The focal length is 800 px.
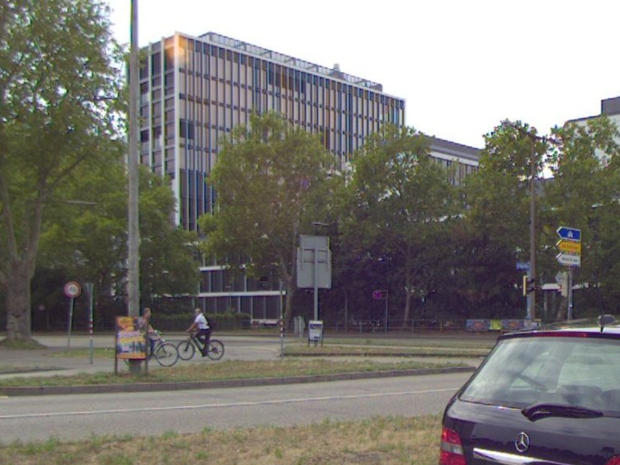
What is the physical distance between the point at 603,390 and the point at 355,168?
170ft

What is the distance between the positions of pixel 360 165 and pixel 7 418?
152ft

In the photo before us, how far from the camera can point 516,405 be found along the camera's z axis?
3.60 meters

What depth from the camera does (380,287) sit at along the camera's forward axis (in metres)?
58.8

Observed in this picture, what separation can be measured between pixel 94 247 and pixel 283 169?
18884 millimetres

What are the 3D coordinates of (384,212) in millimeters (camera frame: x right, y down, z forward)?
(5212, -1295, 55569)

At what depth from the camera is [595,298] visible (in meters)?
49.3

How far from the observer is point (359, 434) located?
797 centimetres

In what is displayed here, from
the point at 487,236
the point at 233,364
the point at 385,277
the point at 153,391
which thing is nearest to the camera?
the point at 153,391

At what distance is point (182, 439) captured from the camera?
7295mm

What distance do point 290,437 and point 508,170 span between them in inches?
1712

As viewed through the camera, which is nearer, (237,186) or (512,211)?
(512,211)

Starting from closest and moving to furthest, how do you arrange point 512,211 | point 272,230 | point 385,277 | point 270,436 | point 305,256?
point 270,436 < point 305,256 < point 512,211 < point 385,277 < point 272,230

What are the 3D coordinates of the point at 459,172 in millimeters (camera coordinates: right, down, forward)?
(9539, -3693, 50847)

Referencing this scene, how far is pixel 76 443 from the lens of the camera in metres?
7.02

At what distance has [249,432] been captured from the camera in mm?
7802

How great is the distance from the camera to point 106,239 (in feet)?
262

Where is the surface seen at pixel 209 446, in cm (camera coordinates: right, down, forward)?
(-89, 183, 718)

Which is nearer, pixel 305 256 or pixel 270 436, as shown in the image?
pixel 270 436

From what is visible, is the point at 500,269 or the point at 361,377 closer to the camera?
the point at 361,377

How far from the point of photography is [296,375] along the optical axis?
18172 mm

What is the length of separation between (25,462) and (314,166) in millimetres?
60583

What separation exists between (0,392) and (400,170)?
137ft
